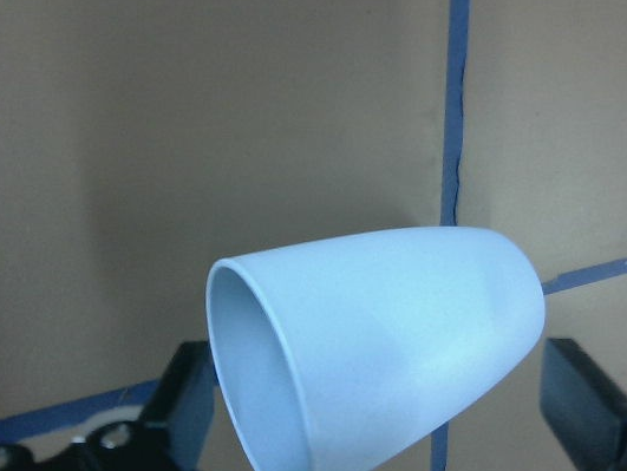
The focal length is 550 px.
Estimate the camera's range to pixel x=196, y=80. 7.2 in
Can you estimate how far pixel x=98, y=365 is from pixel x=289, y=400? 2.7 in
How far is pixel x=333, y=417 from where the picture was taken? 5.5 in
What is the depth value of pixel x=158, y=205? 7.4 in
